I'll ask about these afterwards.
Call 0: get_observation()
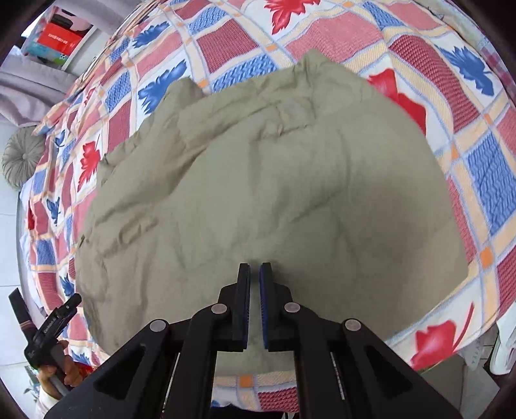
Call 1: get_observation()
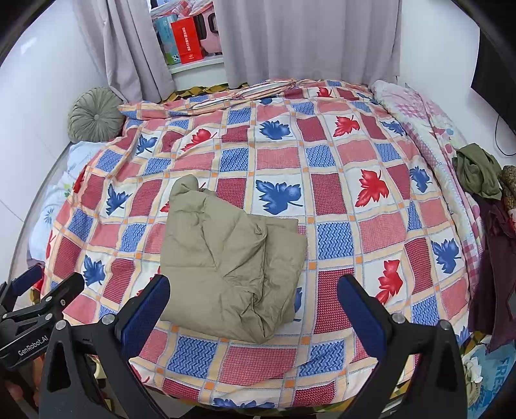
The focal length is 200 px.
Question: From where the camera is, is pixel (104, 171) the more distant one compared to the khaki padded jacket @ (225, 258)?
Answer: yes

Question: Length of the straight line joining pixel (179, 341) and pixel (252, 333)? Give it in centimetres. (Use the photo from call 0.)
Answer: 7.9 cm

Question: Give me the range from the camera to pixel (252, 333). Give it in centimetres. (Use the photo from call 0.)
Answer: 12.8 cm

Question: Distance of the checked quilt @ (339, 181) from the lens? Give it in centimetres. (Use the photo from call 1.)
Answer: 58.2 cm

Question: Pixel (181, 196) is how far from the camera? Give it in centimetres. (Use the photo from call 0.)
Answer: 17.5 cm

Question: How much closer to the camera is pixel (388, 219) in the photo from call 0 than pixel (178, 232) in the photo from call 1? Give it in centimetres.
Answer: 31.4 cm

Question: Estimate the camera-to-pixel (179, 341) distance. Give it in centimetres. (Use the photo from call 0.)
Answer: 6.2 cm

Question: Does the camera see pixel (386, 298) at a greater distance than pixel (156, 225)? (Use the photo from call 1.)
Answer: no

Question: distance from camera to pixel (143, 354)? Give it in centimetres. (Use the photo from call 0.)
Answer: 5.2 cm

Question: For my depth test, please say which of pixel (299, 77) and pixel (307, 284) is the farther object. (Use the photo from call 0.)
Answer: pixel (299, 77)

